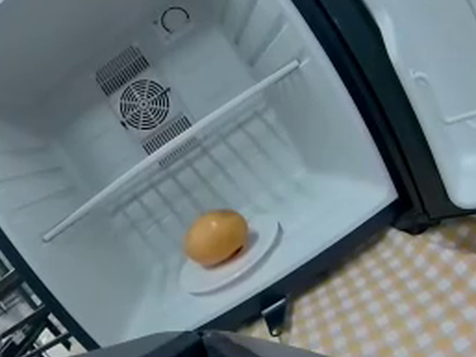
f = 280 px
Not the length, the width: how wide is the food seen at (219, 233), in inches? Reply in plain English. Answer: Measured across, the food seen at (219, 233) comes to 3.3 inches.
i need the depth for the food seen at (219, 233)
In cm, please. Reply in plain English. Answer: Seen from the camera, the food seen at (219, 233) lies at a depth of 33.9 centimetres.
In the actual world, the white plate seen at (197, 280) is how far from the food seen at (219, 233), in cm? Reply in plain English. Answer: Straight-line distance, the white plate seen at (197, 280) to the food seen at (219, 233): 7.4 centimetres.
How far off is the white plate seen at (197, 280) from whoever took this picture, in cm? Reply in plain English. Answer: The depth of the white plate seen at (197, 280) is 36.2 centimetres.
